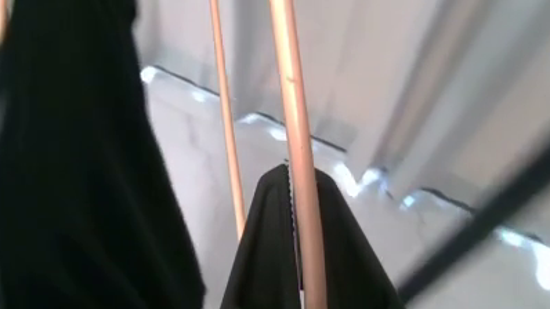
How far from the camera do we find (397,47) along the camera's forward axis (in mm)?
1073

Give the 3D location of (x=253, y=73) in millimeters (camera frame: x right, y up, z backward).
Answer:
(-64, 229, -1302)

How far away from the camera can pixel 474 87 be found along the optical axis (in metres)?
0.987

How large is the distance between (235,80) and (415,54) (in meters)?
0.535

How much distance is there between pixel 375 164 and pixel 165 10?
0.749 metres

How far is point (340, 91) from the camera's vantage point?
50.08 inches

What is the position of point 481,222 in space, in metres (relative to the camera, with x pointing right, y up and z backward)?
(0.111, -0.037, -0.243)

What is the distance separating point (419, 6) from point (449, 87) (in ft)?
0.683

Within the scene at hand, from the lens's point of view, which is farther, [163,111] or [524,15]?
[163,111]

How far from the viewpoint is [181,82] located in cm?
150.0

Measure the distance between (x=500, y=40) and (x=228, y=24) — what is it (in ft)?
2.107

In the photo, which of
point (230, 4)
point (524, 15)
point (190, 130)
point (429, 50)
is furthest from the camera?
point (190, 130)

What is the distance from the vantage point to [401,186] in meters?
1.275

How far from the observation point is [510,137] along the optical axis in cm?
106.9

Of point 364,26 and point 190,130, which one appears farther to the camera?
point 190,130

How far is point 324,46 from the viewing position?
3.908 ft

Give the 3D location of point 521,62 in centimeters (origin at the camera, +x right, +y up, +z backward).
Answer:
(48.3, 17.9, -91.2)

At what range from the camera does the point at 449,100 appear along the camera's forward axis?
103.0 cm

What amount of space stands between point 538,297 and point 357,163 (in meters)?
0.609

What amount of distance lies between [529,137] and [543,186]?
3.147 ft

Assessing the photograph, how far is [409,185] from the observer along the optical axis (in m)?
1.248

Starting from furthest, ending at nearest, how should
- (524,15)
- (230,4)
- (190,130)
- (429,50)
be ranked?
(190,130) → (230,4) → (429,50) → (524,15)

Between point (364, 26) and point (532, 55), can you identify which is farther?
point (364, 26)
